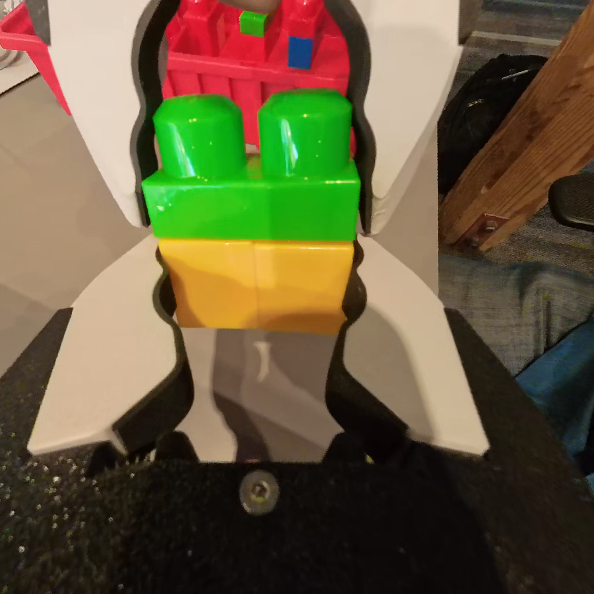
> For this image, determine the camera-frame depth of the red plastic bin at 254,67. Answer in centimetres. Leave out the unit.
26.8
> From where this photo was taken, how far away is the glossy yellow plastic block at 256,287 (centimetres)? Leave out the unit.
11.3
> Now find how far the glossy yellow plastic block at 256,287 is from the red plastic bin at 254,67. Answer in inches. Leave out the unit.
10.0
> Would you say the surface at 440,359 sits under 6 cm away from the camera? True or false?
False.
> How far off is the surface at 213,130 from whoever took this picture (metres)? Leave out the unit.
0.085
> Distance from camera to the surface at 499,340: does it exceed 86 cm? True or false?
False.
